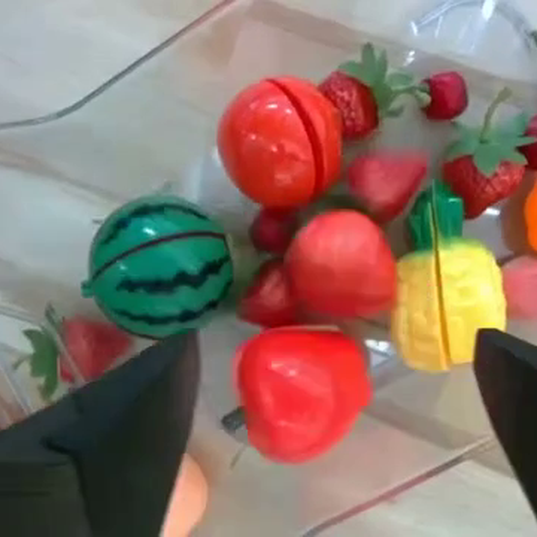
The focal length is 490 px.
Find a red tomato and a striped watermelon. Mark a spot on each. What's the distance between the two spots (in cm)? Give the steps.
Red tomato: pixel (282, 142), depth ≈ 19.2 cm
Striped watermelon: pixel (160, 267), depth ≈ 19.1 cm
Offset in the image plane ≈ 6.9 cm
Depth offset = 19.2 - 19.1 = 0.1 cm
Distance = sqrt(offset in the image plane^2 + depth offset^2) = sqrt(6.9^2 + 0.1^2) = 6.9 cm
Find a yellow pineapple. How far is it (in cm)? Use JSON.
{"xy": [448, 299], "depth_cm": 19.0}
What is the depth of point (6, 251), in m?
0.265
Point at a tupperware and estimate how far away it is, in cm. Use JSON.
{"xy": [8, 149], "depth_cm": 26.3}
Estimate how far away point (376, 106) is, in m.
0.212
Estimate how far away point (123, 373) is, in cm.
8.1
